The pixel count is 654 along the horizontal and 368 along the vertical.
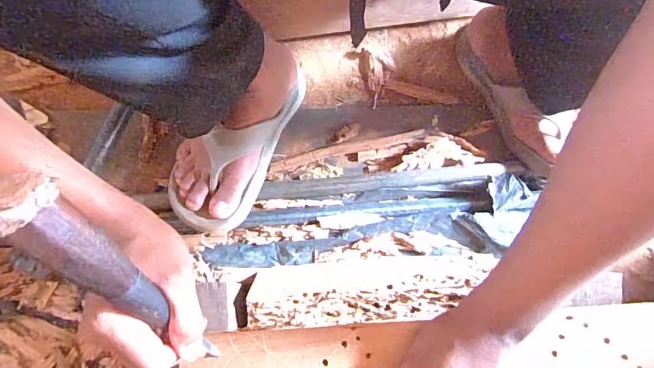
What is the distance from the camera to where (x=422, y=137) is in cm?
57.9

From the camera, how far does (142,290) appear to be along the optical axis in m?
0.268

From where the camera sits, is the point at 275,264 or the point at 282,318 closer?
the point at 282,318

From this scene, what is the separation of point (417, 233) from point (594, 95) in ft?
1.081

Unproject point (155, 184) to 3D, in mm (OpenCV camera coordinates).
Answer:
(-229, 2, 558)

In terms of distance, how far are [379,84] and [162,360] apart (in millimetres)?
472

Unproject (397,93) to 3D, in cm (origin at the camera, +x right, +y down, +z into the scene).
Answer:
(10.7, -13.5, 61.1)

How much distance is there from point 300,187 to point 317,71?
0.195 m

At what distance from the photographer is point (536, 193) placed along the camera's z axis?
514mm

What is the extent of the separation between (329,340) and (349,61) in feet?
1.442

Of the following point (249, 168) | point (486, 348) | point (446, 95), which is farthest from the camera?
point (446, 95)

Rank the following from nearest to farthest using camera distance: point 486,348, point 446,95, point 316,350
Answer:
point 486,348
point 316,350
point 446,95

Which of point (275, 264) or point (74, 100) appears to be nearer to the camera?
point (275, 264)

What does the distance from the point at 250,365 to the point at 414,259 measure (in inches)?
10.29

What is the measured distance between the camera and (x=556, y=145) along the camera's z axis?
0.523 meters

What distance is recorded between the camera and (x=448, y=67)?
0.610m

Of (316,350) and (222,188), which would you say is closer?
(316,350)

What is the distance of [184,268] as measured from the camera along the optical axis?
11.82 inches

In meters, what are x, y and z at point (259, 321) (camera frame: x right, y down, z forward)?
(-0.079, 0.163, 0.469)

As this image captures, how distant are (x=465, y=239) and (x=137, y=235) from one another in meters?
0.389

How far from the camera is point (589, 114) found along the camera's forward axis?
21.9 centimetres

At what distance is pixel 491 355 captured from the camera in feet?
0.939

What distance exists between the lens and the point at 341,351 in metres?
0.337
